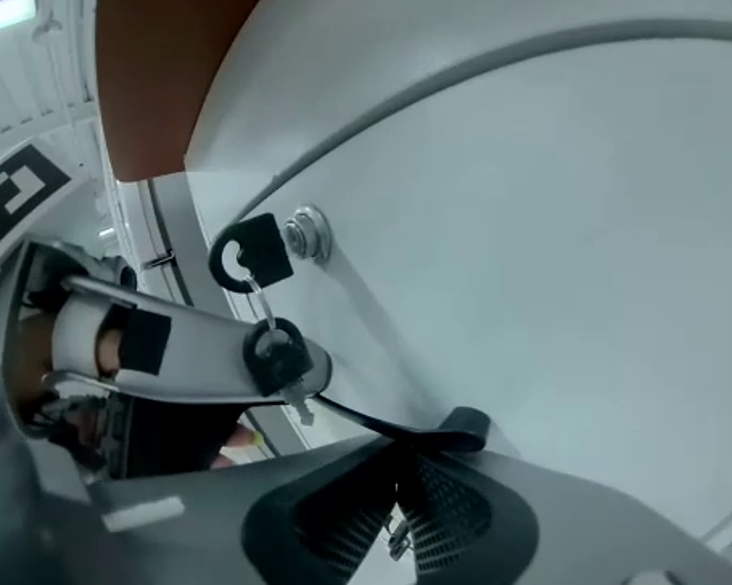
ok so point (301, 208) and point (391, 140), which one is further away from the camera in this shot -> Point (301, 208)
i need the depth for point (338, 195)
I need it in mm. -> 71 mm
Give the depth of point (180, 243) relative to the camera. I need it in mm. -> 397 mm
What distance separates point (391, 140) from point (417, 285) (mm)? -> 36 mm
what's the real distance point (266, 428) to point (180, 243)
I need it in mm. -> 410 mm
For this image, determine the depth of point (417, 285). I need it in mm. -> 62 mm
